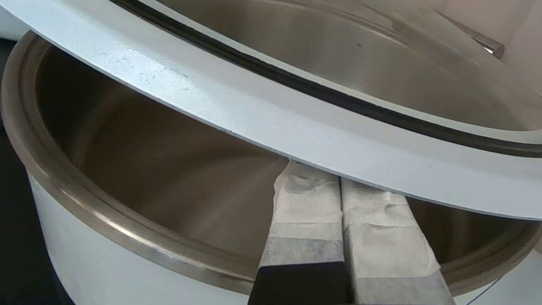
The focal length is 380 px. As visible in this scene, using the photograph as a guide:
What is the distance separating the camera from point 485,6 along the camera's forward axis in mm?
348

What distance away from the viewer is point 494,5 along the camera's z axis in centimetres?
34.1

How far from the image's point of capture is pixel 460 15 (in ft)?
1.209

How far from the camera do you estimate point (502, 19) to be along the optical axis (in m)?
0.338

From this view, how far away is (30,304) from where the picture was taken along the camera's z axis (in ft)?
0.698

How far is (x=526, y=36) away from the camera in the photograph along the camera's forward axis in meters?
0.326

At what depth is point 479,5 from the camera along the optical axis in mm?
352

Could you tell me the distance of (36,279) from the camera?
0.224 meters

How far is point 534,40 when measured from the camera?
1.054 ft
